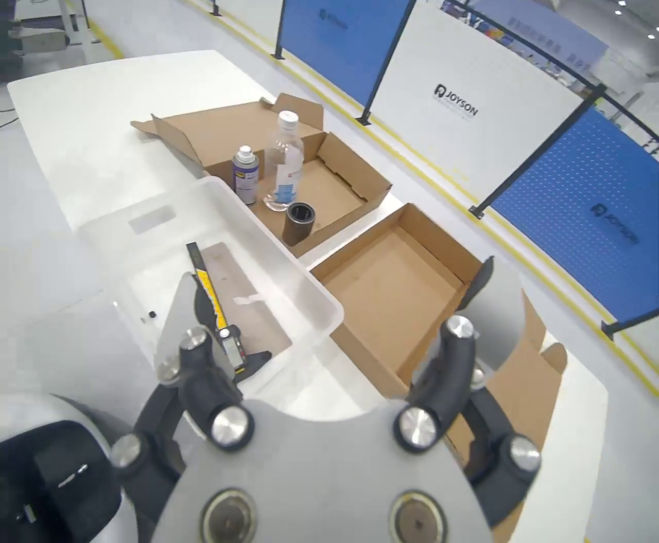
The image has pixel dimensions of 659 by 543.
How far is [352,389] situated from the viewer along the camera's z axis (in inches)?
14.17

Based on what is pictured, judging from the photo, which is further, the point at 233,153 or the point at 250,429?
the point at 233,153

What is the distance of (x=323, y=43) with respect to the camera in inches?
97.44

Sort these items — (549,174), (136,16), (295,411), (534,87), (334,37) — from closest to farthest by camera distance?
(295,411) → (534,87) → (549,174) → (334,37) → (136,16)

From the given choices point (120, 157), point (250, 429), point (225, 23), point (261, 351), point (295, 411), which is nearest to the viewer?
point (250, 429)

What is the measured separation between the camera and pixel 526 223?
203.3 centimetres

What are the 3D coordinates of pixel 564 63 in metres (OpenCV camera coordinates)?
(1.608, -1.353, 1.496)

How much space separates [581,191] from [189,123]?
2.425 meters

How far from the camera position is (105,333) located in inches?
35.59

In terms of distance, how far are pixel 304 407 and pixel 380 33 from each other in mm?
2855

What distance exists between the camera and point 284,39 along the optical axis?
108.85 inches

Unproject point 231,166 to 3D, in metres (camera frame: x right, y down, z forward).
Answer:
(-0.185, -0.180, 0.463)

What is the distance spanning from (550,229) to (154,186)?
2593 millimetres

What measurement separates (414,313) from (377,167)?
6.553 feet

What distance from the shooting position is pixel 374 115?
2.526 m

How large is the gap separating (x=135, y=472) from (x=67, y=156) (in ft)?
2.115

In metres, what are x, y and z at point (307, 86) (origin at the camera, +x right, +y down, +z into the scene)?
(-0.236, -1.922, 2.645)

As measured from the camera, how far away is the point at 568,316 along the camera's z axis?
183.9 centimetres

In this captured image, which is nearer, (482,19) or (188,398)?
(188,398)

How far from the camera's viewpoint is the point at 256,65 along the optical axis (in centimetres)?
260.7

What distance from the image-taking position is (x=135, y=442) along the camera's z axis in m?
0.063

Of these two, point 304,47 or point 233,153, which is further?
point 304,47

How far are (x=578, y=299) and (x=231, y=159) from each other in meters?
2.750
